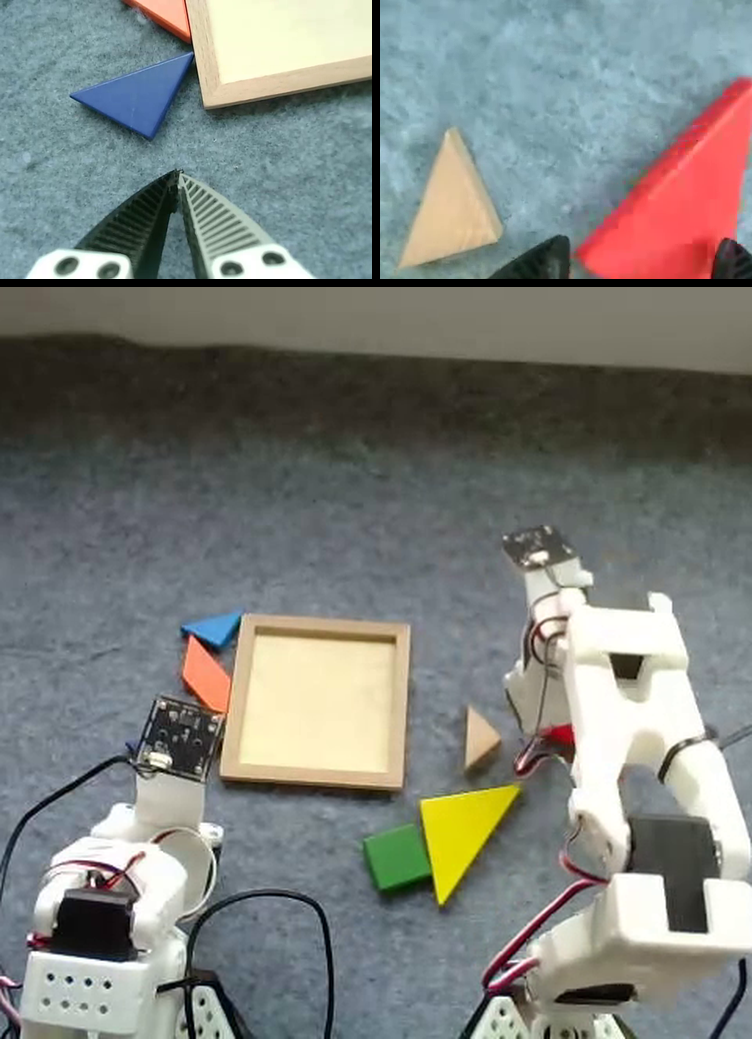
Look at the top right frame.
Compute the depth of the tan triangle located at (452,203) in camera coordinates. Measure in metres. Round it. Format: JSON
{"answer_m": 0.12}
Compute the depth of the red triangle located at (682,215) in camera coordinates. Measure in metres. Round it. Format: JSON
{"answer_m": 0.11}
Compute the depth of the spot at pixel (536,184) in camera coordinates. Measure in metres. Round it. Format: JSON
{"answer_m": 0.13}
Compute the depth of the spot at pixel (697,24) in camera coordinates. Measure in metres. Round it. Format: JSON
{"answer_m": 0.11}
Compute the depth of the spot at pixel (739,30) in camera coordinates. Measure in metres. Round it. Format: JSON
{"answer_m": 0.11}
